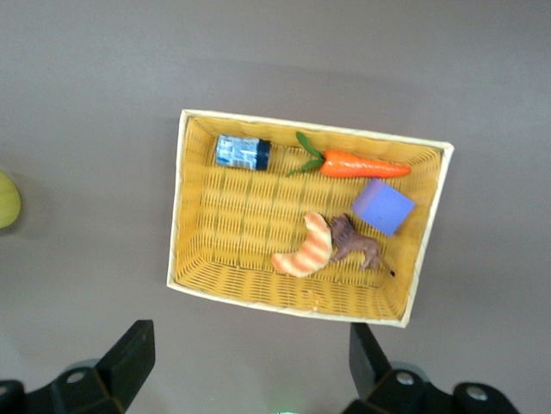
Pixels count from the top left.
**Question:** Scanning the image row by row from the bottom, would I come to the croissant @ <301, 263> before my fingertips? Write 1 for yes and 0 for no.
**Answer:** 0

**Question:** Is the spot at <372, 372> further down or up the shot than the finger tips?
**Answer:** down

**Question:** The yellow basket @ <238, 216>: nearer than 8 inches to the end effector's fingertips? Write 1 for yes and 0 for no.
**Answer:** 0

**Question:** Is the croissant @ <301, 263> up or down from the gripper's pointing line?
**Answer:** down

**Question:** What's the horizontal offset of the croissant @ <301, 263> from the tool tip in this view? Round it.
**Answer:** 5 centimeters right

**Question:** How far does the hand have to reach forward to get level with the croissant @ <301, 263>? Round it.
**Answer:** about 37 centimeters

